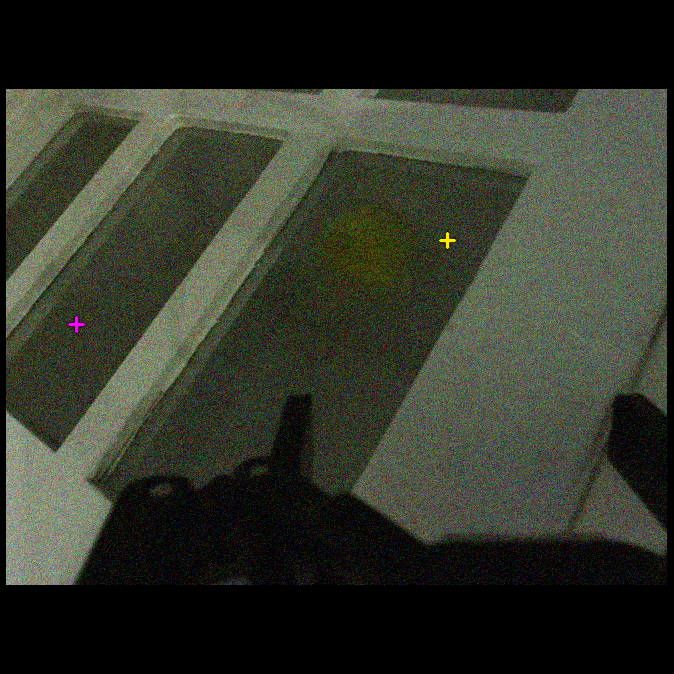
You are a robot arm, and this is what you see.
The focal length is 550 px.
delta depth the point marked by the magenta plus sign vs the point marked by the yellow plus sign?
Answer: 6.9cm
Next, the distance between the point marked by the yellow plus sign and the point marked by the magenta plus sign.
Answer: 19.7cm
